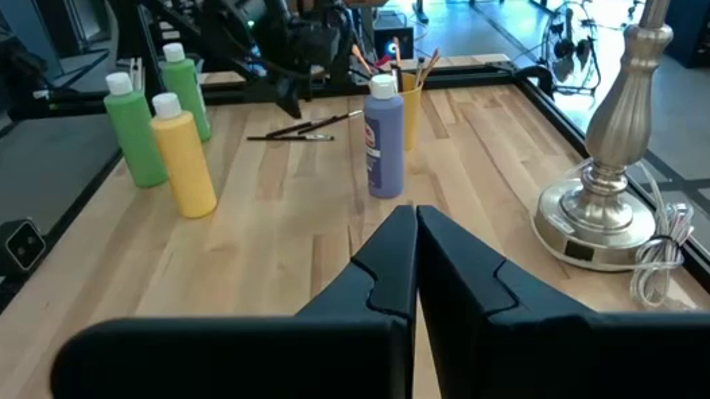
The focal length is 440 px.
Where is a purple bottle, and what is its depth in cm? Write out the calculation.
Location: (381, 104)
Opposite edges: (365, 136), (402, 136)
Size in pixels = 402 - 365 = 37 px
True size ≈ 4.6 cm
Depth = focal length × true size / size in pixels = 440 × 4.6 / 37 = 54.7 cm
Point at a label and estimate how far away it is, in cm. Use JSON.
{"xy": [373, 136], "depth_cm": 55.1}
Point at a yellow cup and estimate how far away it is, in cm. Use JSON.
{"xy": [412, 90], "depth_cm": 63.5}
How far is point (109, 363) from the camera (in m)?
0.034
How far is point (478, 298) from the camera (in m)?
0.063
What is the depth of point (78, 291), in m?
0.469
